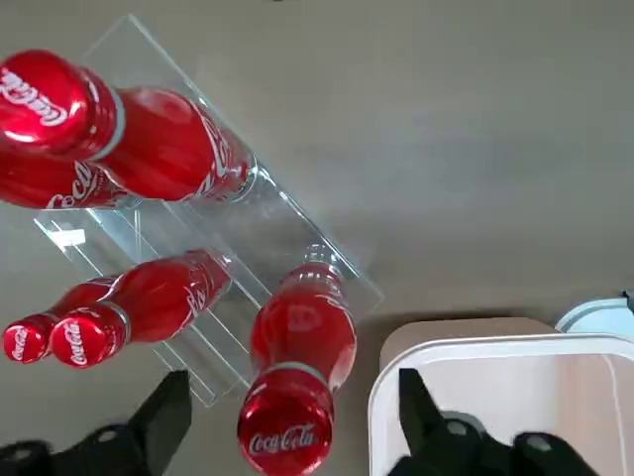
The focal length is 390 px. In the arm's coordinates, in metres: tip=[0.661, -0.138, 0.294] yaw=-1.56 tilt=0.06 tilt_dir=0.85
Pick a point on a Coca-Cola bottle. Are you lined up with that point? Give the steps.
Coca-Cola bottle: at (297, 367)
Spot straight below the gripper: (297, 374)
Error right in the picture: about 0.003 m
Error up in the picture: about 0.015 m
Picture right, in the arm's axes = (cos(yaw), sin(yaw)) = (cos(-1.56), sin(-1.56)) = (0.011, -1.000)
Picture up, in the arm's axes = (-sin(yaw), cos(yaw)) = (1.000, 0.011)
Move = error right * picture right + error up * picture up = 0.003 * (0.011, -1.000) + 0.015 * (1.000, 0.011) = (0.015, -0.003) m
New position = tip + move = (0.661, -0.138) + (0.015, -0.003) = (0.676, -0.141) m
Distance to move = sqrt(0.015^2 + (-0.003)^2) = 0.015 m
Lined up (within 0.02 m)? 0.015 < 0.02, so yes
